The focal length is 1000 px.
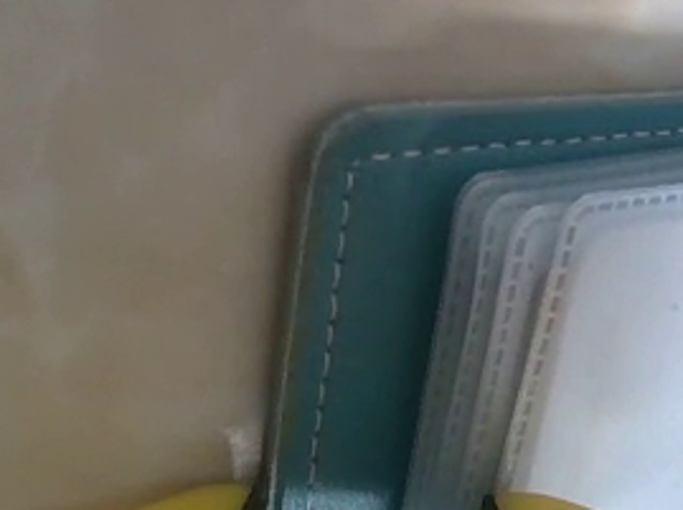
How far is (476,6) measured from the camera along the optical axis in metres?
0.09

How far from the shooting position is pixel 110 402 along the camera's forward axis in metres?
0.09

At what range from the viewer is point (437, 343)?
9.0 centimetres

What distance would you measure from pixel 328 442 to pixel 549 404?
2.1 cm

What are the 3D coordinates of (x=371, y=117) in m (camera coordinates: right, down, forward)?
(0.003, -0.011, 0.082)

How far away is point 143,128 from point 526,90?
0.122 ft

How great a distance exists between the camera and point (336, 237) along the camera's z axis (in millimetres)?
84

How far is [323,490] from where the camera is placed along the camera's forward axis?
0.306 feet

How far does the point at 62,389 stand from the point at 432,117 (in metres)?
0.04

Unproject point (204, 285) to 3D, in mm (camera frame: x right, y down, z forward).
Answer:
(-11, 2, 84)

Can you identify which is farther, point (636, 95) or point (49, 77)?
point (636, 95)

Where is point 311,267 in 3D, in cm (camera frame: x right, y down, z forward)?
(-0.3, 0.1, 8.5)

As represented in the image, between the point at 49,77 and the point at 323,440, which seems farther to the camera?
the point at 323,440

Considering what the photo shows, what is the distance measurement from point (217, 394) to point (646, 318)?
0.04 m

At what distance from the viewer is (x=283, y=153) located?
0.08m

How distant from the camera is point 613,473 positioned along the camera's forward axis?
10.4 cm

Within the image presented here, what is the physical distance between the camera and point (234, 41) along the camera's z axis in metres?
0.08

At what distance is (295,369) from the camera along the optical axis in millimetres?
88

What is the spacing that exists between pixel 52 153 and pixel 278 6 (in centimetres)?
2.0
